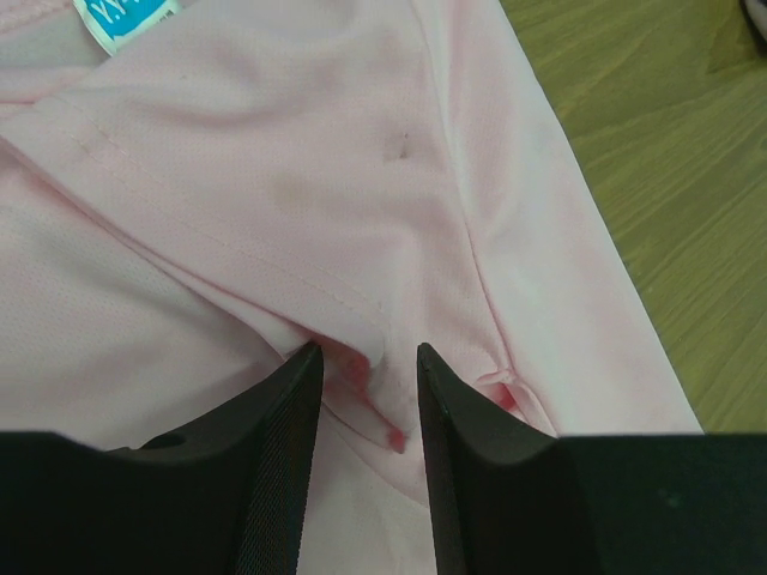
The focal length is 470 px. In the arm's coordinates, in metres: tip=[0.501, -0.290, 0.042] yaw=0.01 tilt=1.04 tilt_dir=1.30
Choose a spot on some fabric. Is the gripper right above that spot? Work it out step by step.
Fabric: pixel (348, 174)
Spot straight below the gripper: (358, 351)
Error right in the picture ≈ -0.003 m
Error up in the picture ≈ 0.060 m
Picture right, in the arm's axes = (cos(yaw), sin(yaw)) = (cos(0.01), sin(0.01)) = (1.000, 0.010)
Picture up, in the arm's axes = (-sin(yaw), cos(yaw)) = (-0.010, 1.000)
Move = error right × picture right + error up × picture up = -0.003 × (1.000, 0.010) + 0.060 × (-0.010, 1.000) = (-0.004, 0.060) m
New position = tip + move = (0.501, -0.290) + (-0.004, 0.060) = (0.497, -0.230) m
Length of the move = √((-0.004)² + 0.060²) = 0.060 m
Lined up (within 0.02 m)? 0.060 ≥ 0.02, so no
